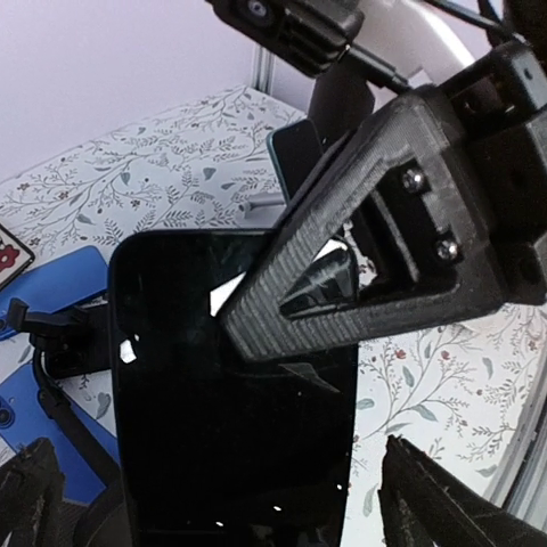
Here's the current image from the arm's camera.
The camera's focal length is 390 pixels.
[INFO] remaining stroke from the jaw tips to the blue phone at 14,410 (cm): 14.9
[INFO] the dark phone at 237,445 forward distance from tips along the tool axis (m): 0.010
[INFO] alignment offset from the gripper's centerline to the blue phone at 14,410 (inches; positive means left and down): (7.2, 6.0)
